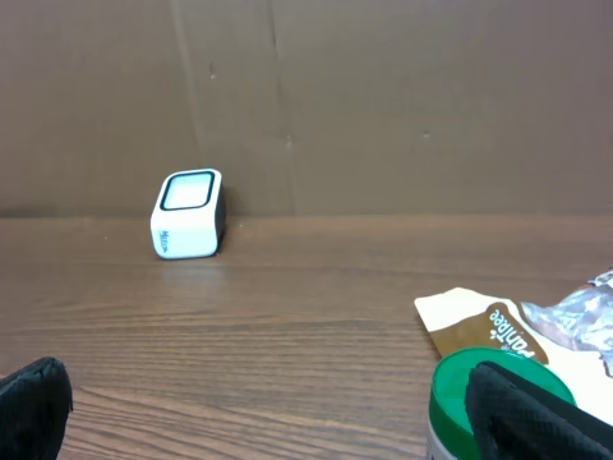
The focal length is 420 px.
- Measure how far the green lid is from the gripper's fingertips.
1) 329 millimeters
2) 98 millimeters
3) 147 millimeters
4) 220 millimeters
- 3)
